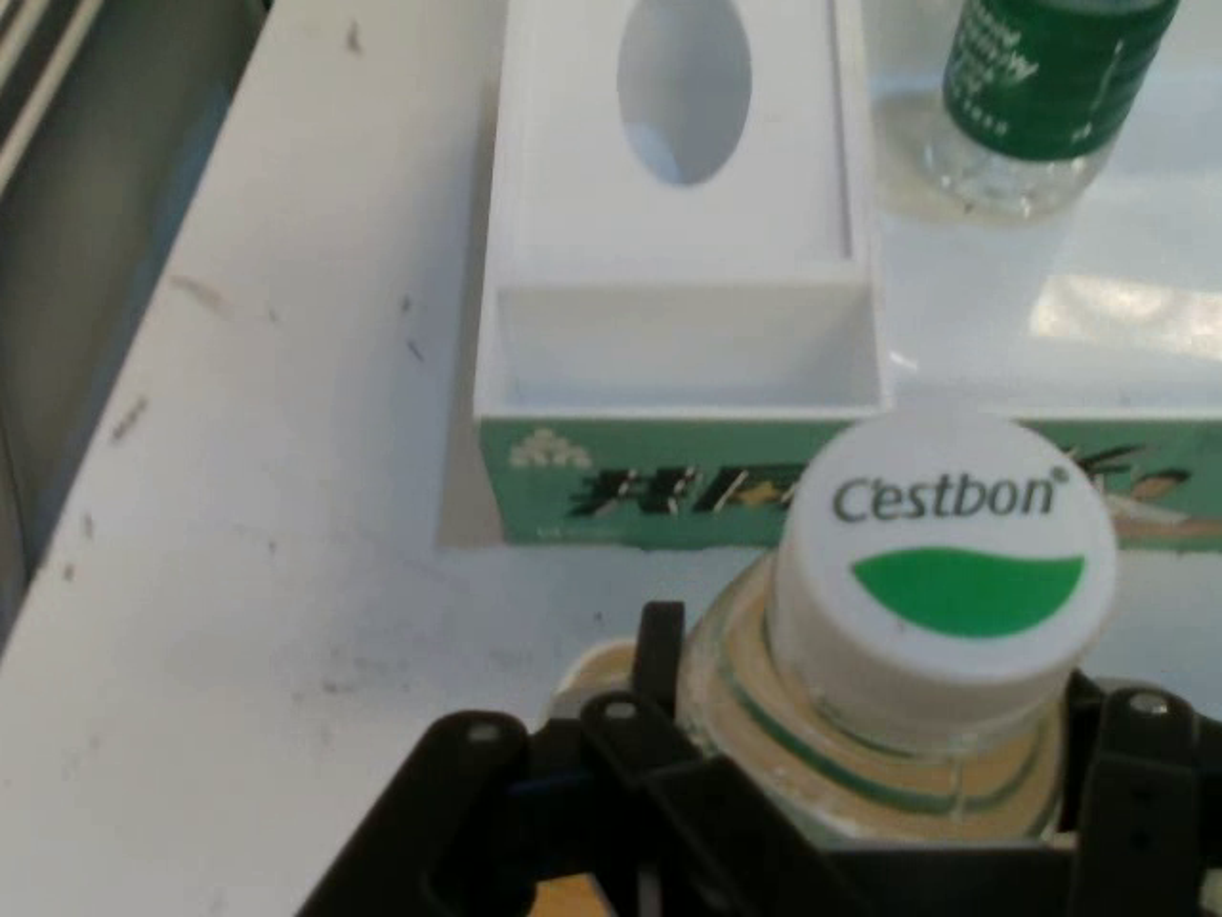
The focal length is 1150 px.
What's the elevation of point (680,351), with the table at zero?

5.2cm

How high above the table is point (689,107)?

3.7cm

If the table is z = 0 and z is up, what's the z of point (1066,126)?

5.1cm

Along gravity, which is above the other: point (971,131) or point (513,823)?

Point (513,823)

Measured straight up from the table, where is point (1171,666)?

0.0cm

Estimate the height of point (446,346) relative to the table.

0.0cm

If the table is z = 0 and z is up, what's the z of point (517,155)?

7.4cm

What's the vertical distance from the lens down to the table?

33.5cm

